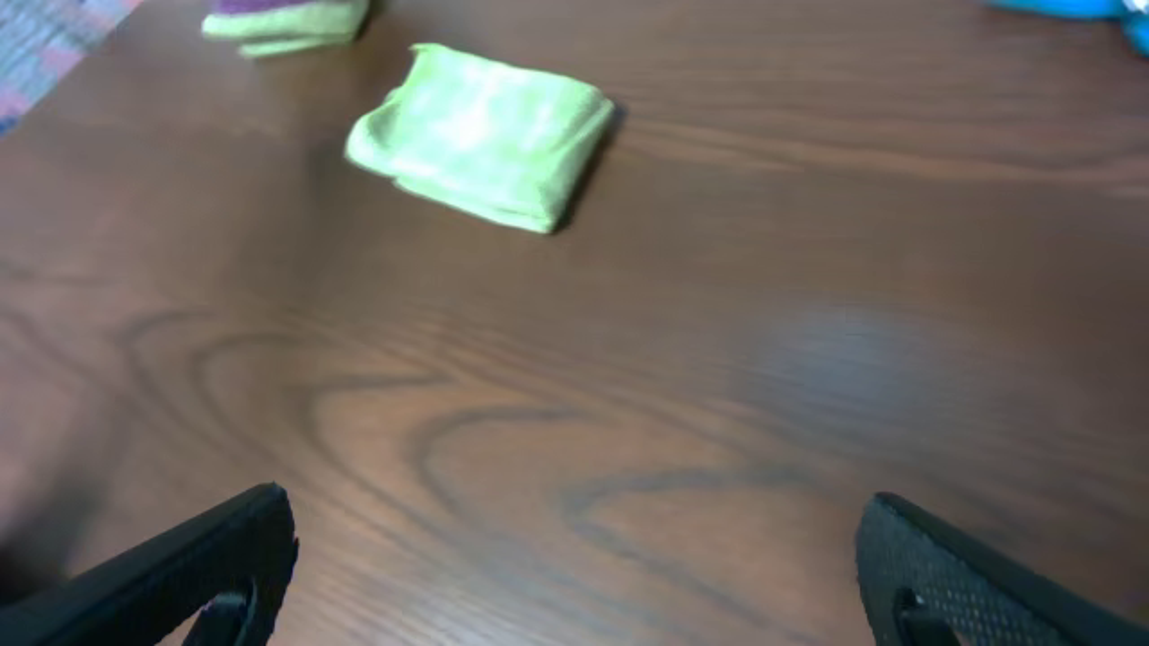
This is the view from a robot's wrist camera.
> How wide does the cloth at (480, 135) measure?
10.5 centimeters
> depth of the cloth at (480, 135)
38.7 centimeters
